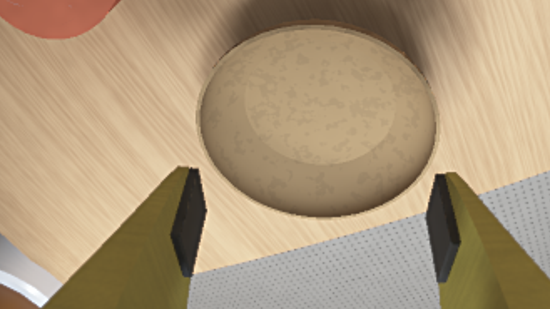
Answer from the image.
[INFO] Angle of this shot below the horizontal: 48 degrees
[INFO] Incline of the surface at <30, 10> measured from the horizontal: 0 degrees
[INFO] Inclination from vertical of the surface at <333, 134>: 90 degrees
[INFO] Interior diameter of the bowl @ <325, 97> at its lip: 8.5 cm
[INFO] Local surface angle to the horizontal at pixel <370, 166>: 37 degrees
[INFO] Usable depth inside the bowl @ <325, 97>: 1.8 cm
